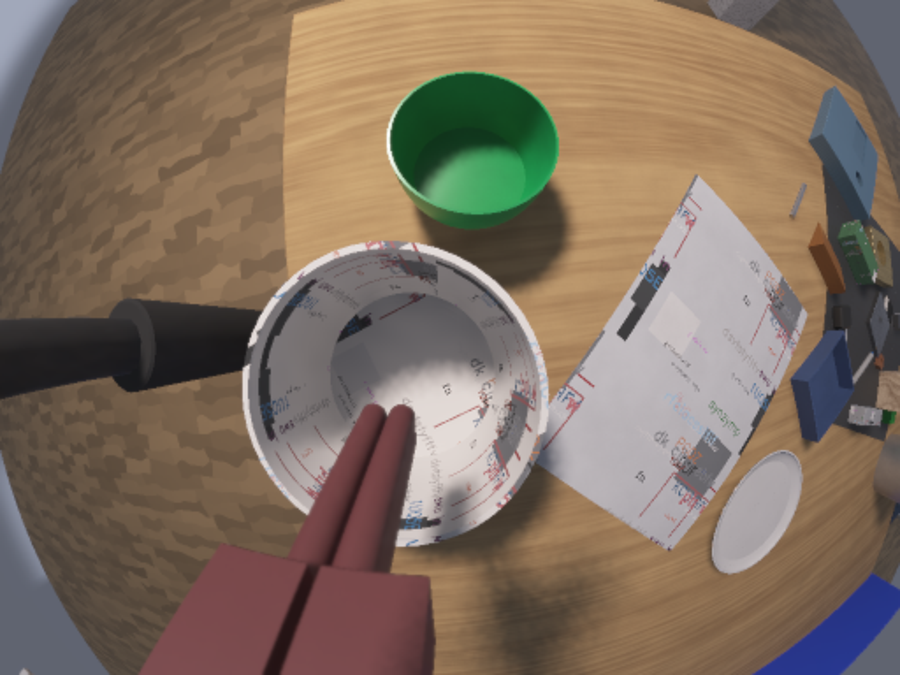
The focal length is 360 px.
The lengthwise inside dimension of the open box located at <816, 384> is 4 inches.
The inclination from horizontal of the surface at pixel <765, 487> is 0 degrees.
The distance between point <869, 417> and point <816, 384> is 6 inches.
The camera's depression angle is 89 degrees.
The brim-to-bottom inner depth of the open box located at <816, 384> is 1 inch.
